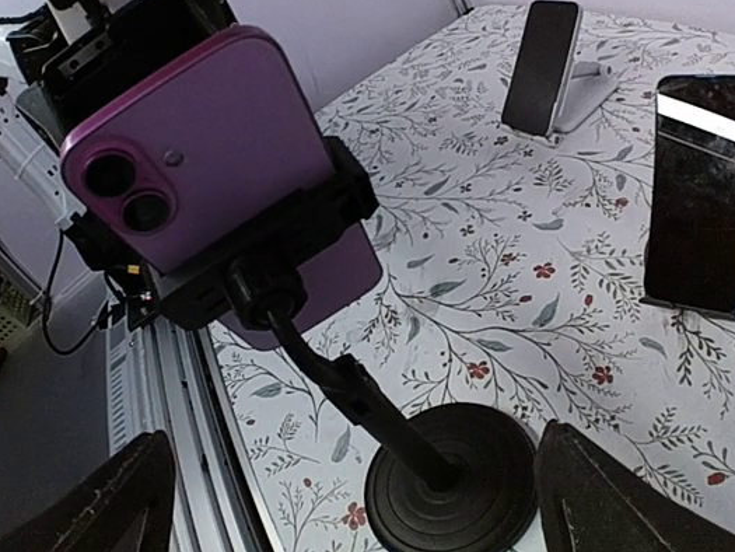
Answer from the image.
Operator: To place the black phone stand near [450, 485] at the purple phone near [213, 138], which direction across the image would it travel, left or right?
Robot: left
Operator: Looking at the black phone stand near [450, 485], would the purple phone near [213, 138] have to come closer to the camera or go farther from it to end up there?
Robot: farther
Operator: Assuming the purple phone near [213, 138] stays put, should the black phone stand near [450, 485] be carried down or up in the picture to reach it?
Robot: up
